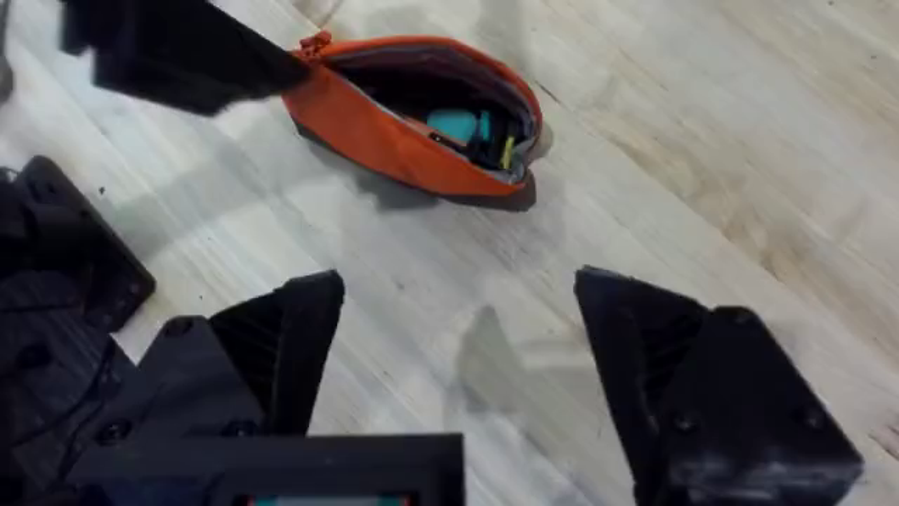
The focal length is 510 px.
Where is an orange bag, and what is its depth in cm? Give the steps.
Position in the image: (391, 78)
Endpoints: (395, 178), (432, 36)
Apparent size = √((432 − 395)² + (178 − 36)²) = 147 px
Physical size ≈ 11.0 cm
Distance from the camera = focal length × physical size / apparent size = 510 × 11.0 / 147 = 38.2 cm
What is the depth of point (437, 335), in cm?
44.1
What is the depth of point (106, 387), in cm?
145.3
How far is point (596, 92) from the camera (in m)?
0.434
